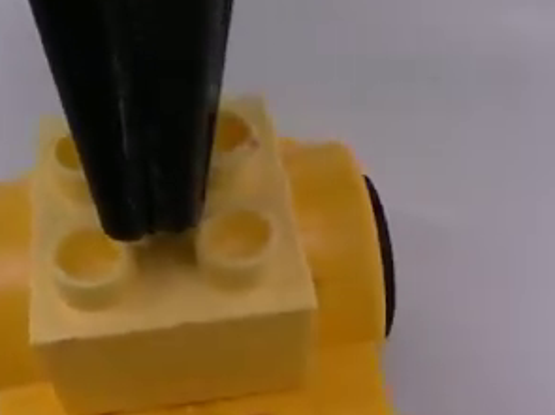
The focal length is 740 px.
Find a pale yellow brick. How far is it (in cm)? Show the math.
Position in the image: (168, 342)
Opposite edges: (30, 294), (302, 235)
Size in the image = √((302 − 30)² + (294 − 235)²) = 278 px
Physical size ≈ 3.2 cm
Depth = focal length × physical size / size in the image = 740 × 3.2 / 278 = 8.5 cm
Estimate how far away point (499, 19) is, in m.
0.172
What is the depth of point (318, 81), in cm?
16.2
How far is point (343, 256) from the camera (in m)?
0.100
